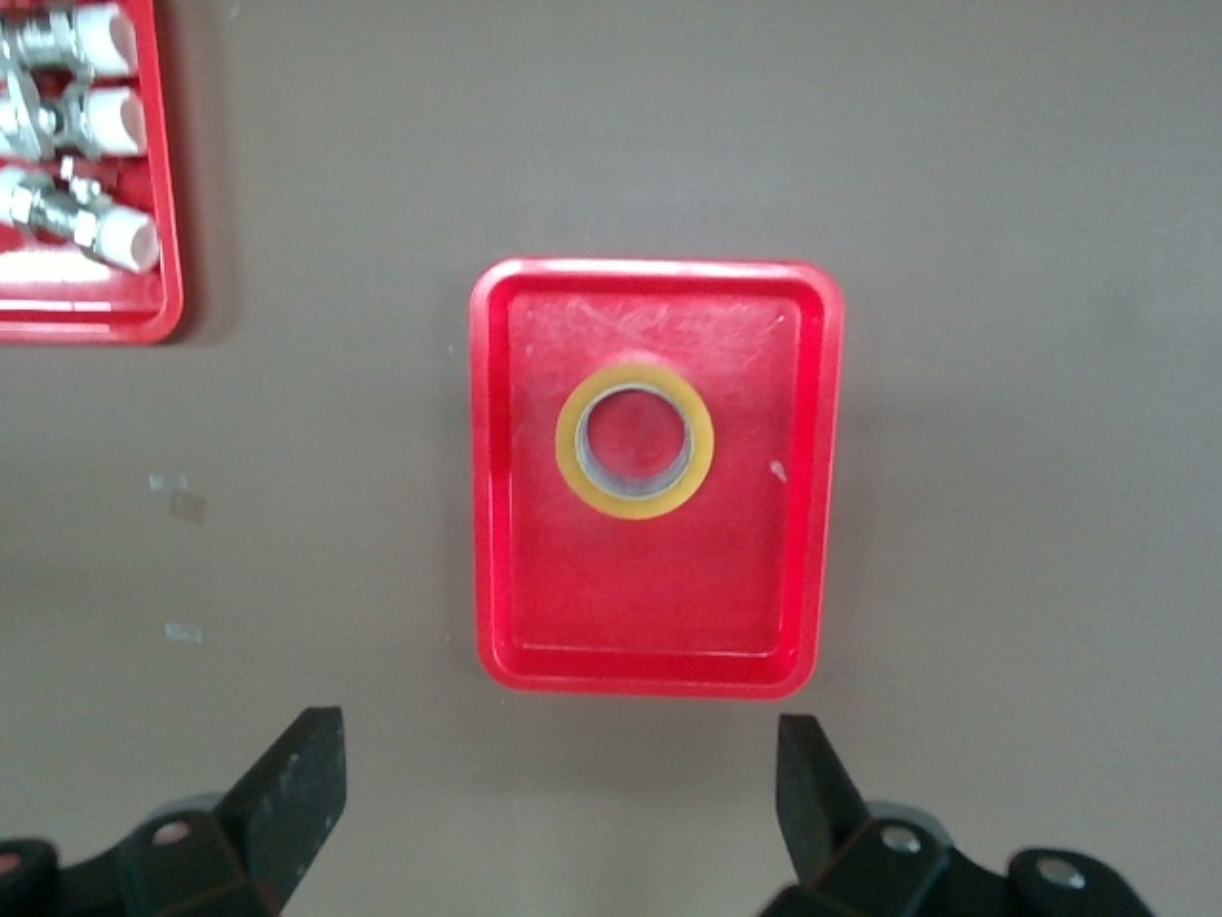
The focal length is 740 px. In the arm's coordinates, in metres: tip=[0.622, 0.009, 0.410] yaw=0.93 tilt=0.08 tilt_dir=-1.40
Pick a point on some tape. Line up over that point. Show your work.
Tape: at (625, 497)
Spot straight below the gripper: (627, 444)
Gap right in the image ≈ 0.000 m
Gap up in the image ≈ -0.031 m
Image right, in the arm's axes = (cos(yaw), sin(yaw)) = (cos(0.93), sin(0.93)) = (0.598, 0.802)
Image up, in the arm's axes = (-sin(yaw), cos(yaw)) = (-0.802, 0.598)
Move = gap right · image right + gap up · image up = 0.000 · (0.598, 0.802) + (-0.031) · (-0.802, 0.598) = (0.025, -0.019) m
Goal = tip + move = (0.622, 0.009) + (0.025, -0.019) = (0.647, -0.010) m
Distance to move = √(0.025² + (-0.019)²) = 0.031 m
Lined up before moving (within 0.02 m)? 0.031 ≥ 0.02, so no
